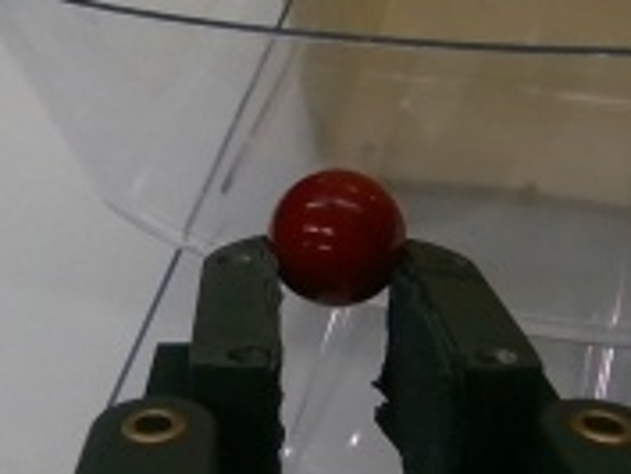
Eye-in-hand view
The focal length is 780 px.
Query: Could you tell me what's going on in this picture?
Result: A shiny red ball sits between the tips of two dark gripper jaws. Behind it is a clear plastic container, with a pale surface to the left and a tan area seen at the upper right.
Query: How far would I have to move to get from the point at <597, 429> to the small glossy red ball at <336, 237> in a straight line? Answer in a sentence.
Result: It comes to 0.039 metres.
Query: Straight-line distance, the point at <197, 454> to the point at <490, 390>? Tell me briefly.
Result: Approximately 0.028 metres.
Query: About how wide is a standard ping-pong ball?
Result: 40 millimetres
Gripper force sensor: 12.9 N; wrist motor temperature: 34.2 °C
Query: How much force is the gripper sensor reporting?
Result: The gripper force sensor reports 12.9 N.
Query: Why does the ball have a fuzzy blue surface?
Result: The ball isn't fuzzy or blue; it is red with a smooth, shiny surface.
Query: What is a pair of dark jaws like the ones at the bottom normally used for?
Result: Gripping and holding objects
